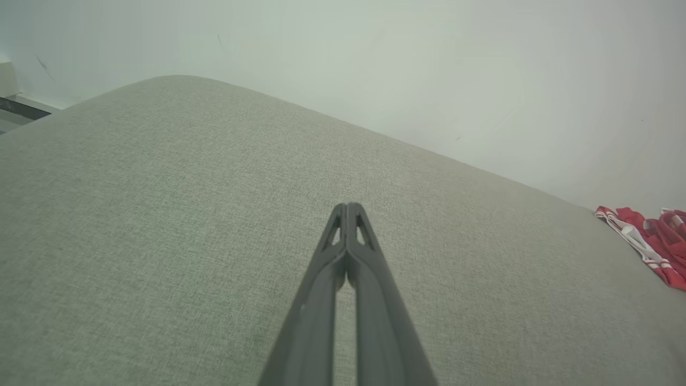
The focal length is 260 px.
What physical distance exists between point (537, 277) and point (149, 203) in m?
0.369

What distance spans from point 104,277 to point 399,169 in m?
0.310

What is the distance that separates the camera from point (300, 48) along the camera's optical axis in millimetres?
548

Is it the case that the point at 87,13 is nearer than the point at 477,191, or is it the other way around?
the point at 477,191

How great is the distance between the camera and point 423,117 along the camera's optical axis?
61.1 centimetres

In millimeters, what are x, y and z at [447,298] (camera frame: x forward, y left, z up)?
(213, -85, -79)

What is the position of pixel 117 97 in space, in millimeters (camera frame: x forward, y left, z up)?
(316, 290, 136)

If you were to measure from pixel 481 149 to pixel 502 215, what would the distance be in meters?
0.368

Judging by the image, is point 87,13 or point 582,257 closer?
point 582,257

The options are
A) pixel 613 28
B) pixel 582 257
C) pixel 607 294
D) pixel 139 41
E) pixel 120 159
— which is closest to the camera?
pixel 120 159

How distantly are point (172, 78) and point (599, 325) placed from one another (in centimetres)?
65.7

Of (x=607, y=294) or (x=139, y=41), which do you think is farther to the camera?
(x=139, y=41)

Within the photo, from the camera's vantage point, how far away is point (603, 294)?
28.1cm

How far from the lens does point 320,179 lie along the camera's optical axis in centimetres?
27.6

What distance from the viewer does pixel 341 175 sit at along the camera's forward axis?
0.294 m

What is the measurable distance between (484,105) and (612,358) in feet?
1.720

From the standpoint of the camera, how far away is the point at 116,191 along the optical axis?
0.197 meters

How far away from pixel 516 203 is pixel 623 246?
8.74 inches

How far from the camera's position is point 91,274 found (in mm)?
149

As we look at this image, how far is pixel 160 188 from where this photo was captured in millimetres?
210

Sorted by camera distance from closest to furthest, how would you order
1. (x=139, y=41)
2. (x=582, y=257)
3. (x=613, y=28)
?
(x=582, y=257) → (x=613, y=28) → (x=139, y=41)

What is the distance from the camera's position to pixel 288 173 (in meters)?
0.268

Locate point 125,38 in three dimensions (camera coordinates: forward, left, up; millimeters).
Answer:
(554, 498, 374)
